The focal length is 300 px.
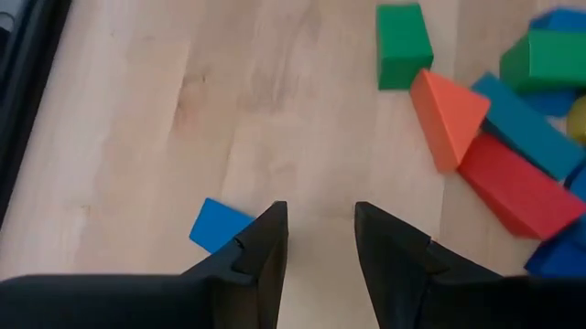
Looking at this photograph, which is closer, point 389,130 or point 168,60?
point 389,130

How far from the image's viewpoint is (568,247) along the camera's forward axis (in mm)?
152

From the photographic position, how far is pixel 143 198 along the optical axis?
203 millimetres

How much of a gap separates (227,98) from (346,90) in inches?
3.26

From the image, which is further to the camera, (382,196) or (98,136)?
(98,136)

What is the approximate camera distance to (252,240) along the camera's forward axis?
0.074 m

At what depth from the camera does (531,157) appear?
167mm

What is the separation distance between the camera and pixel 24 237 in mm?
208

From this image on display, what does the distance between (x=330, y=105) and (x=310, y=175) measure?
0.049 metres

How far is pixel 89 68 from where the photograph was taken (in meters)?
0.226

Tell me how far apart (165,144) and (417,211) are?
0.570 ft

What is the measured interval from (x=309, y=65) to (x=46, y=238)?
22.1cm

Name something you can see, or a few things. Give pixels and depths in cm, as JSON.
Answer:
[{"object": "table", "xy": [137, 137], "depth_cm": 21.2}, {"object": "blue block", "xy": [216, 224], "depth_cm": 18.7}]

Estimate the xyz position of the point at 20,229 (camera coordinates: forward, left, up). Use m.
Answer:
(0.209, 0.196, -0.044)

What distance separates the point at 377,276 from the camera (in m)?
0.087

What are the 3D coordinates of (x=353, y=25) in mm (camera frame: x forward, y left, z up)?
(208, -41, 101)

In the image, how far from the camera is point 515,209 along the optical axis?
0.521 feet

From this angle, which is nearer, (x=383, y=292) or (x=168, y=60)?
(x=383, y=292)
